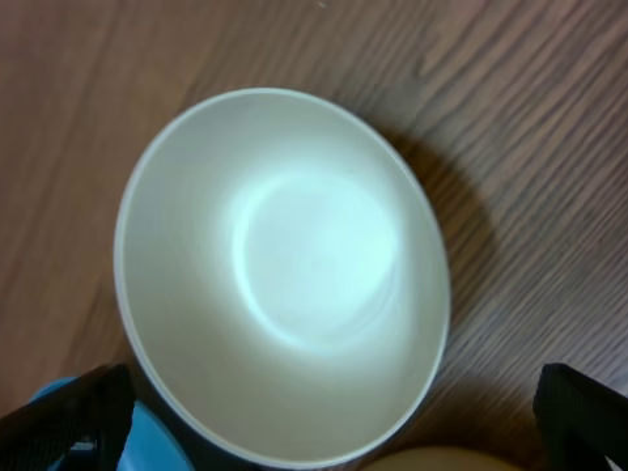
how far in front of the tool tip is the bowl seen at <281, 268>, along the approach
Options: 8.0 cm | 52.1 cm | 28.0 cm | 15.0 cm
15.0 cm

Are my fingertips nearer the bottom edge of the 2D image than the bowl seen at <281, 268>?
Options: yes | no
yes

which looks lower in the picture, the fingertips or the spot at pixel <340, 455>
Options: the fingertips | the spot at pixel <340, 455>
the spot at pixel <340, 455>

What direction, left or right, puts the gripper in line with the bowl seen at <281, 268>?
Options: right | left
left

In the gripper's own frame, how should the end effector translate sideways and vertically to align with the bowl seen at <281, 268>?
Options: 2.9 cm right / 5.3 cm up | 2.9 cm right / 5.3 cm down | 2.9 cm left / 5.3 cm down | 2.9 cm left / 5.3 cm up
2.9 cm left / 5.3 cm down

